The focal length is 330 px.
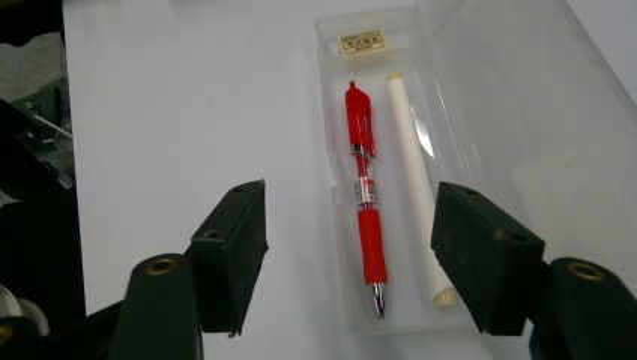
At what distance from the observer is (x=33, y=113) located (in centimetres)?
121.7

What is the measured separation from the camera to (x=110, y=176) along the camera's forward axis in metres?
0.221

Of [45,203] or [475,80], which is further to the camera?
[45,203]

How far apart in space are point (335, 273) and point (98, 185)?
17.1 cm

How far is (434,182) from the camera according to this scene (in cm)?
19.1

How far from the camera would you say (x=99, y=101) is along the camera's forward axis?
0.838 feet

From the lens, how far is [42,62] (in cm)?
139.5

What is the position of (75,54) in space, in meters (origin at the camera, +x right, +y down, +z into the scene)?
(-0.213, -0.110, 0.285)

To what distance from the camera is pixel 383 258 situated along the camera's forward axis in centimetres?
16.7

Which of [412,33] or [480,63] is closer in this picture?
[480,63]

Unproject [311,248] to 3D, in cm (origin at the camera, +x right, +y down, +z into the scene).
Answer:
(-0.3, 3.8, 18.2)

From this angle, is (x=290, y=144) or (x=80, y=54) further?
(x=80, y=54)

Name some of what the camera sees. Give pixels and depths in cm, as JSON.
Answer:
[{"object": "small yellowish eraser", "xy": [362, 42], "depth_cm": 23.2}, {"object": "white stick", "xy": [413, 173], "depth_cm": 18.5}, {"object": "red pen", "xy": [365, 203], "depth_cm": 17.8}]

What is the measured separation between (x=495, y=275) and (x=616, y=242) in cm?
6.9

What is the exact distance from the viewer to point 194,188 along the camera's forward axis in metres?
0.209

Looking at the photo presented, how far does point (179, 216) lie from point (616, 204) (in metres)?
0.207

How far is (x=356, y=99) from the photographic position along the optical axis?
21.2cm

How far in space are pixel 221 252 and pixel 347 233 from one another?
12.1 cm
